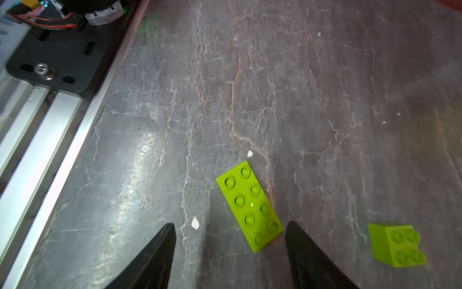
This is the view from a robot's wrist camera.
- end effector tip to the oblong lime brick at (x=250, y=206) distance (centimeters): 4.5
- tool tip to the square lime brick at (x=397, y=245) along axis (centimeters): 3.2
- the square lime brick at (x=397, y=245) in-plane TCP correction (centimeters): 15.5 right / 5.9 down
